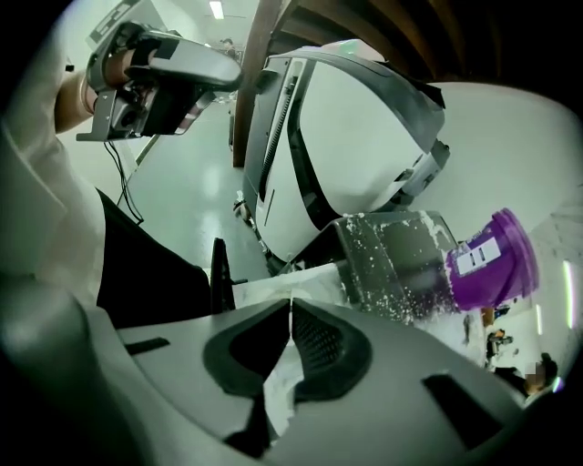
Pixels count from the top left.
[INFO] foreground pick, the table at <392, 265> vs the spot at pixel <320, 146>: The table at <392, 265>.
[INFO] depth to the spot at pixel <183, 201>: 102.9 centimeters.
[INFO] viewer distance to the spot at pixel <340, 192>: 35.2 centimeters.
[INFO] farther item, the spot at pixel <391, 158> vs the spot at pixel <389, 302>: The spot at pixel <391, 158>.
